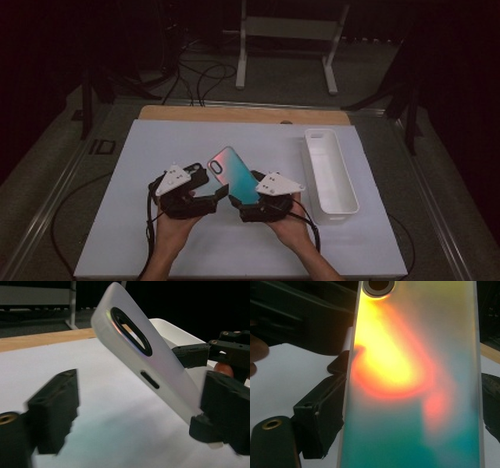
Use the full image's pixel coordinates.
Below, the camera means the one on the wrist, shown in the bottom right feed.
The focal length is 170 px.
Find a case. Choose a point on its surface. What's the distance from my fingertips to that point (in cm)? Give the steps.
Where the fingertips would meet: at (407, 384), depth ≈ 11.2 cm
Case: at (408, 398), depth ≈ 7.7 cm
Forward = object depth - fingertip depth = 7.7 - 11.2 = -3.5 cm
Right of the fingertips ≈ -0.2 cm
Down from the fingertips ≈ 0.4 cm
Total distance = √(forward² + right² + down²) = √((-3.5)² + (-0.2)² + 0.4²) = 3.5 cm
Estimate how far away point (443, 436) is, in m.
0.075
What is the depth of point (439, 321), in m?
0.083
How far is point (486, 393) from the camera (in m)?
0.080
